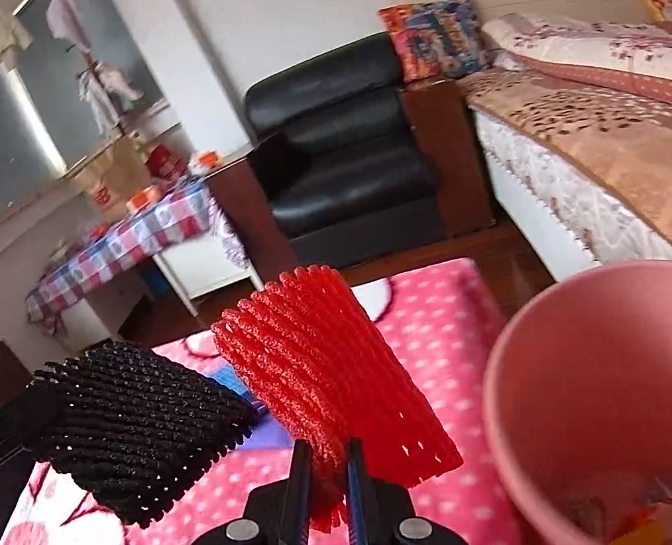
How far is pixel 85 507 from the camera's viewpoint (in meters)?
0.284

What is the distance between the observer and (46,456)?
12.1 cm

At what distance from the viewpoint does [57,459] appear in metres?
0.121

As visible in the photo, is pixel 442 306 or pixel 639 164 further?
pixel 639 164

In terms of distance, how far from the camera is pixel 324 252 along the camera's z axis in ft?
4.894

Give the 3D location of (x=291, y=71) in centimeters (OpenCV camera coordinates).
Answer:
(-19.9, -95.1, 174.4)

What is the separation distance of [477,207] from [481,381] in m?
1.215

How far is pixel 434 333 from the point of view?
30.2 centimetres

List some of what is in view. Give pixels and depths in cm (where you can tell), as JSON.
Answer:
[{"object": "round pink plastic bin", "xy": [664, 418], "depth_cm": 25.2}, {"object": "red foam fruit-net sleeve", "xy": [325, 371]}]

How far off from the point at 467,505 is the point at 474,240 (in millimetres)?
1290

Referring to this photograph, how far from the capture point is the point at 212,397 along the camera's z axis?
0.160m

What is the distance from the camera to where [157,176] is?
2019mm

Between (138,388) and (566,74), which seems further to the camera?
(566,74)

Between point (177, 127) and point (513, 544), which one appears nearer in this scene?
point (513, 544)

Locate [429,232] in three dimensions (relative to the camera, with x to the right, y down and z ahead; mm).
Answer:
(328, -149, 1417)

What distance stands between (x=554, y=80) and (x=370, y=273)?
2.952ft

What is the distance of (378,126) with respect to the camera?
5.337ft

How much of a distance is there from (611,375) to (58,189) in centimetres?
277.3
